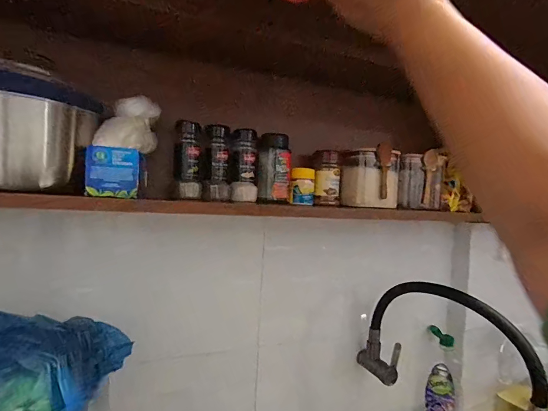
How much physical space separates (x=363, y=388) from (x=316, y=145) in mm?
564

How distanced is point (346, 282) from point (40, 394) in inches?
23.40

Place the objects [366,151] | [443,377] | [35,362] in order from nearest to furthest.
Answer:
[35,362] → [366,151] → [443,377]

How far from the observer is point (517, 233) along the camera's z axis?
208mm

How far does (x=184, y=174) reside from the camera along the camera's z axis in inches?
21.18

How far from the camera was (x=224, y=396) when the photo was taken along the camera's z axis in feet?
2.118

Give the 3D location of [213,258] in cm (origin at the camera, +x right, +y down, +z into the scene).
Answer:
(-11.2, 9.8, 63.5)

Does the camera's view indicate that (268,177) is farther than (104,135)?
Yes

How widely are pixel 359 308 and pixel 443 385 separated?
0.242m

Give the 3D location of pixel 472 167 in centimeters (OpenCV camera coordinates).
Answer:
(14.2, -2.7, 23.5)

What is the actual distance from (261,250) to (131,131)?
0.311 m

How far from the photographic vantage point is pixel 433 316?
79.3 cm

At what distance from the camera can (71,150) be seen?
1.416 feet

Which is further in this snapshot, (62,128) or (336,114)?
(336,114)

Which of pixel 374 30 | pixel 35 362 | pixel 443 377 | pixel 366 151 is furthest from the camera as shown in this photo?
pixel 443 377

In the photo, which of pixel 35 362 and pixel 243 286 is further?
pixel 243 286

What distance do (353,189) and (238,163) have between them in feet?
0.694

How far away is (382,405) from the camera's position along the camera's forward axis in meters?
0.760

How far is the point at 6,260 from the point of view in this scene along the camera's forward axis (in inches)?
21.55

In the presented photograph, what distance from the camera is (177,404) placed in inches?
24.58

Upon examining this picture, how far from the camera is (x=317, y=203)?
2.040 ft

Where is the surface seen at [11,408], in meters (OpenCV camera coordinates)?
(-0.236, 0.183, 0.316)

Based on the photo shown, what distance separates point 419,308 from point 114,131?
0.733 m
